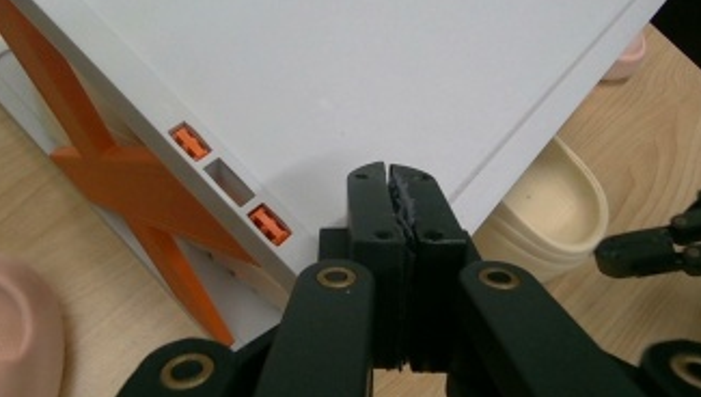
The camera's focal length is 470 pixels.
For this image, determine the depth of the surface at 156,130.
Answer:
Around 10.5 cm.
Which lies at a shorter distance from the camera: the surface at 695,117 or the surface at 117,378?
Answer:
The surface at 117,378.
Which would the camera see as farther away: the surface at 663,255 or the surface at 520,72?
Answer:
The surface at 663,255, by depth.
